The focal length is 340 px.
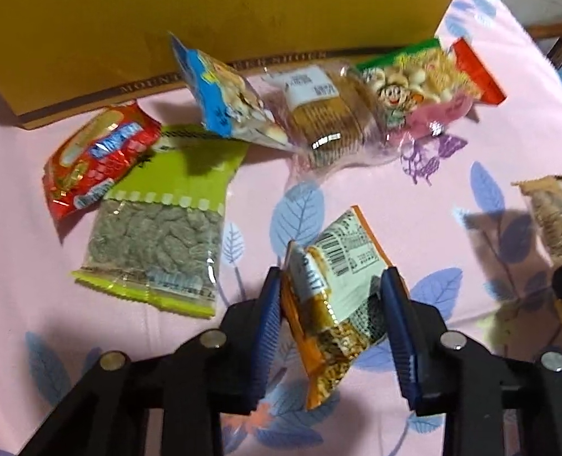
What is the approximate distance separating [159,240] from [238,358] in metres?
0.097

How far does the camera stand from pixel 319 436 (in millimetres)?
144

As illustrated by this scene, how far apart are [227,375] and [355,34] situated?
216mm

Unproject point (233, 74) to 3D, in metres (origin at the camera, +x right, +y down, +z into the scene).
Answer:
(-0.029, -0.086, 0.181)

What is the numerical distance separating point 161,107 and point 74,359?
162 millimetres

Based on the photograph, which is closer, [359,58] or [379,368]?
[379,368]

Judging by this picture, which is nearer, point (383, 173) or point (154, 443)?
point (154, 443)

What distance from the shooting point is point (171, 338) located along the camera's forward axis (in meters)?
0.158

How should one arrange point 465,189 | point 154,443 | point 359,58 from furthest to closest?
point 359,58, point 465,189, point 154,443

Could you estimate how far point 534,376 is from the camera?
0.192 ft

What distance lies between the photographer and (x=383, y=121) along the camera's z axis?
0.194 m

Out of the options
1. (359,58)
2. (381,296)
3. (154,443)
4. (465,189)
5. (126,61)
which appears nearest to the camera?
(381,296)

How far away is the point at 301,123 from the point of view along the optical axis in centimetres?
17.9

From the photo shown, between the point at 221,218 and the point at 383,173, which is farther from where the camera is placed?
the point at 383,173

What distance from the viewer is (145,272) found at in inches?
6.13

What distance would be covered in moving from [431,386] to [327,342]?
0.040m

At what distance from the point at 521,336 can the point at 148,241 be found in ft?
0.706

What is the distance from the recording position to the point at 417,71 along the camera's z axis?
19.3 cm

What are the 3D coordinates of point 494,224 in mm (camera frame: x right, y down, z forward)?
(136, 0, 189)

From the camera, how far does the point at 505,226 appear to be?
189 mm

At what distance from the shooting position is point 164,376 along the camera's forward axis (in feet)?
0.245

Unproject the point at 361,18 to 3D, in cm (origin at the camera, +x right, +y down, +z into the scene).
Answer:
(4.9, -13.6, 18.7)

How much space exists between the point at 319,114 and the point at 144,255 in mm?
118
